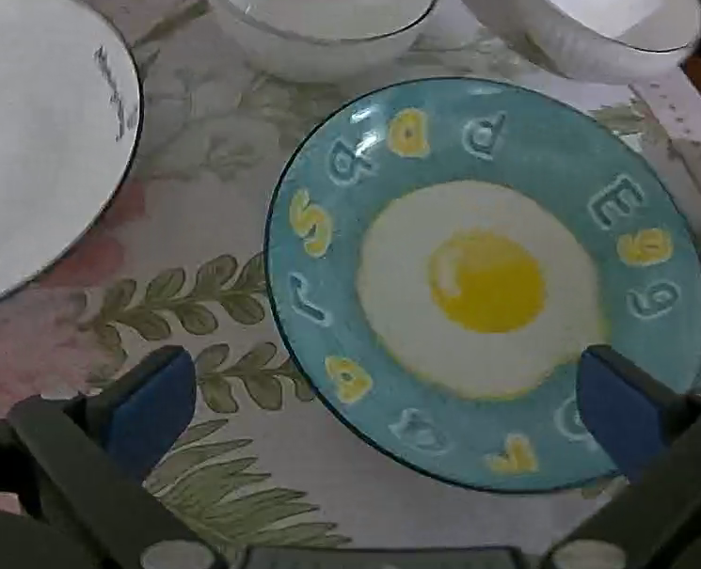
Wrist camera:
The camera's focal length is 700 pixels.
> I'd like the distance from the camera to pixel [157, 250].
~12.8 inches
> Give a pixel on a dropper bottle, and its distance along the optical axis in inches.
not in the image
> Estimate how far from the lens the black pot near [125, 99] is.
not in this picture
